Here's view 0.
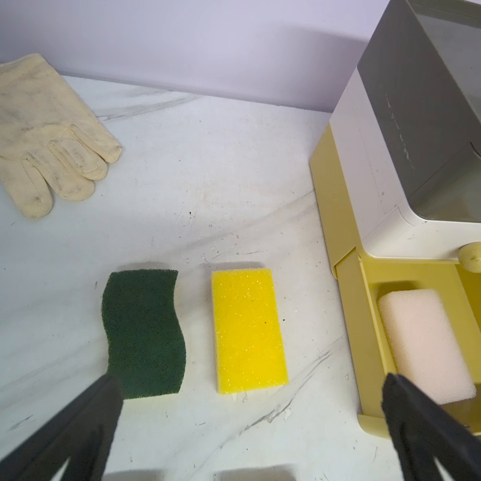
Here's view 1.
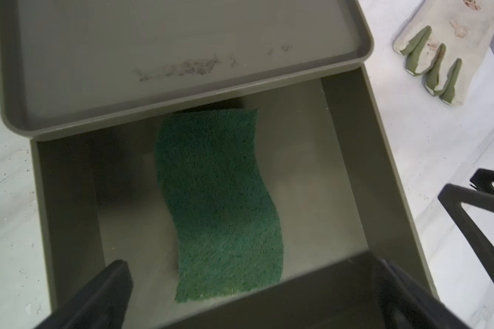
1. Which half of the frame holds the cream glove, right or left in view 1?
right
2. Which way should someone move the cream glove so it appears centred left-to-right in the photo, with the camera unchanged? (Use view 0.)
right
